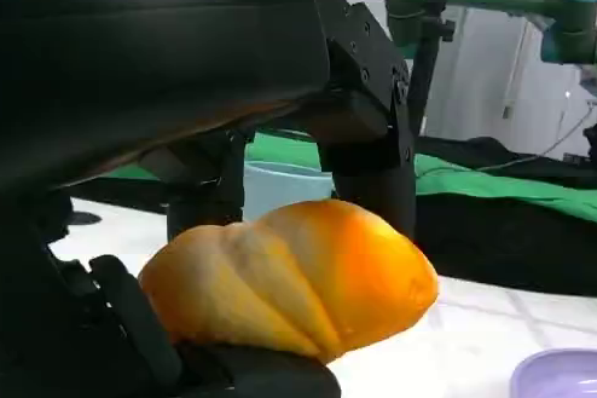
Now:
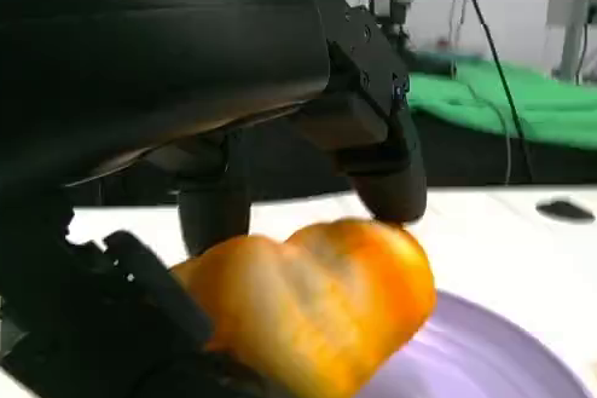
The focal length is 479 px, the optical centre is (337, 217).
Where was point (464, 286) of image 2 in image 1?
out of view
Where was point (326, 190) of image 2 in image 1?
[576, 291]
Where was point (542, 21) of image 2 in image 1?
out of view
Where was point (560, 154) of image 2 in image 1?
out of view
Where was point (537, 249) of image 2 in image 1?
out of view
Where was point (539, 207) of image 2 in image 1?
out of view
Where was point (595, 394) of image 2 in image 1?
out of view
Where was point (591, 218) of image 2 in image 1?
out of view
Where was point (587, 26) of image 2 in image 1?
out of view
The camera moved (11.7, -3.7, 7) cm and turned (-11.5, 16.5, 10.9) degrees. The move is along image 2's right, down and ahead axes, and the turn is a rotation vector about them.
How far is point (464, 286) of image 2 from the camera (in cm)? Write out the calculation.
In image 1: out of view, so can't triangulate
Depth ≈ 33.6 cm
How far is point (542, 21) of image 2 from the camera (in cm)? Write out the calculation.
In image 1: out of view, so can't triangulate
Depth ≈ 169.0 cm
